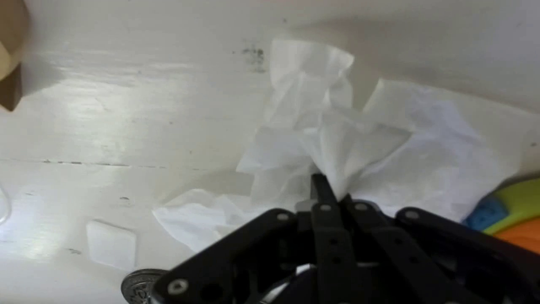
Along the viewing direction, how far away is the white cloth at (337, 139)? Somewhere near 14.9 cm.
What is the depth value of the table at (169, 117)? The camera is 16.9 cm from the table at (169, 117).
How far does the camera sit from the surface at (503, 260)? Close to 9.5 cm.
